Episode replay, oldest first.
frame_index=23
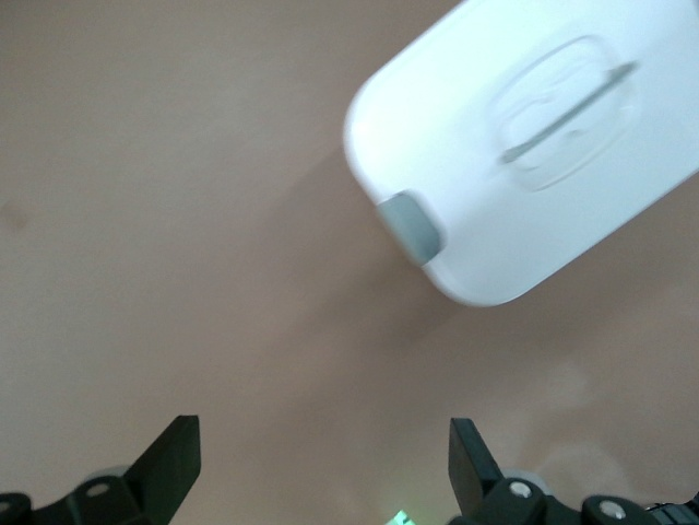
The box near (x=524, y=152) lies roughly 301 mm from the fingertips.
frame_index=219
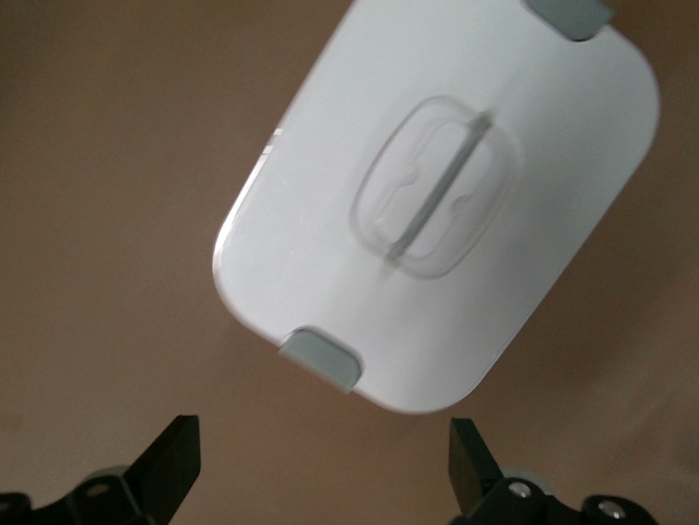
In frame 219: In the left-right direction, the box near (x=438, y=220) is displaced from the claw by 76 mm to the right.
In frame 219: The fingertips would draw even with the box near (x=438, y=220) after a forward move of 169 mm.
